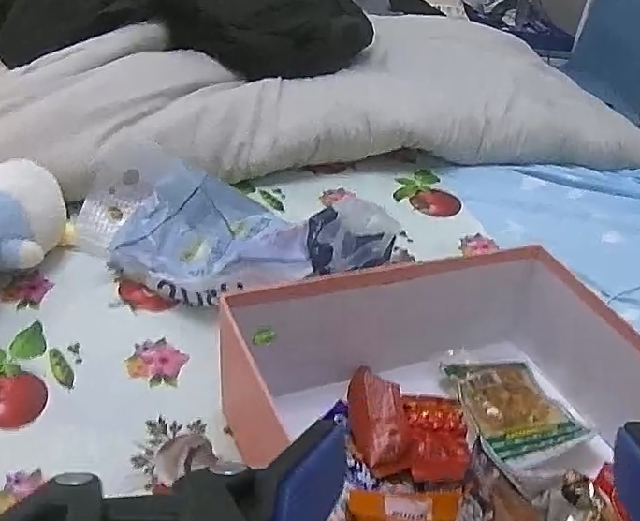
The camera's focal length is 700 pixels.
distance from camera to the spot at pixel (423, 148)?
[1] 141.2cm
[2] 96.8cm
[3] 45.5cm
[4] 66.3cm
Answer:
2
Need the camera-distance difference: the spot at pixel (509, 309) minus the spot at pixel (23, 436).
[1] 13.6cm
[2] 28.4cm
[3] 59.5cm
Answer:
1
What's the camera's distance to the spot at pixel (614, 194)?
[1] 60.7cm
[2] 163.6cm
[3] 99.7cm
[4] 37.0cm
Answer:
3
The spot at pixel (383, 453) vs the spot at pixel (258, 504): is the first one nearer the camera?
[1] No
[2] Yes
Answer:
1
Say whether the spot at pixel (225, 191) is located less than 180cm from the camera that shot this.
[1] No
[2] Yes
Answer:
2
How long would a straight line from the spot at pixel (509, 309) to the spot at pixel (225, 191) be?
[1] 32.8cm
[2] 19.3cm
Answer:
1
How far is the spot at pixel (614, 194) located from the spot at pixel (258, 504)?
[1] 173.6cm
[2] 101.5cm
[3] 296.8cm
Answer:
2
